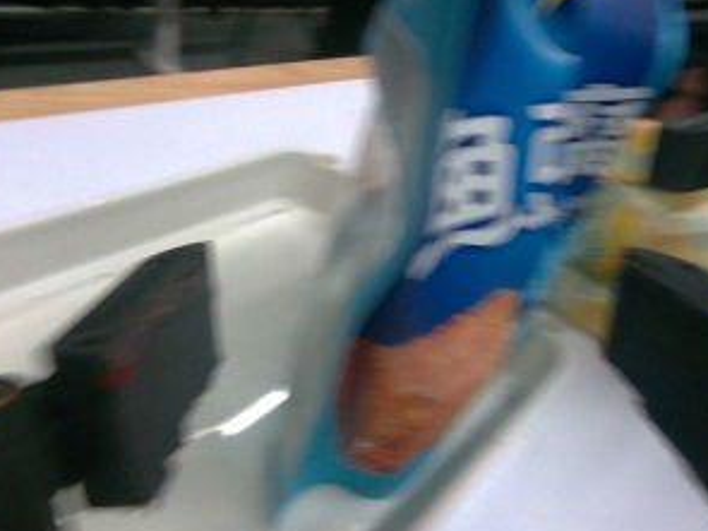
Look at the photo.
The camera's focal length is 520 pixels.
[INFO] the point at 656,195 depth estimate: 32 cm
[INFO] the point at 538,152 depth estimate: 14 cm
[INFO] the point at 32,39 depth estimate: 173 cm
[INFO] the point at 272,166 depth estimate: 32 cm
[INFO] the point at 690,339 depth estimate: 8 cm
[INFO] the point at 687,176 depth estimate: 15 cm
